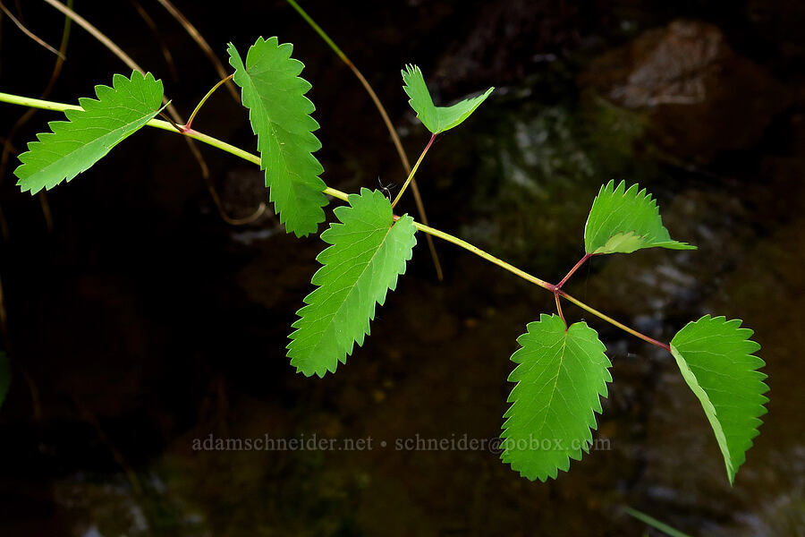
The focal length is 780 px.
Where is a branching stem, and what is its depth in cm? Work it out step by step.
Pixel: (413, 171)
Endpoints: (392, 208), (435, 134)
Span in pixels = sqrt((435 - 392)**2 + (208 - 134)**2) = 86 px
Real span ~ 1.7 cm
Distance from the camera = focal length * real span / span in pixels = 780 * 1.7 / 86 = 15.4 cm
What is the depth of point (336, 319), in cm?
15.4
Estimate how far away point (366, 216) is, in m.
0.152
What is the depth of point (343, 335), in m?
0.153
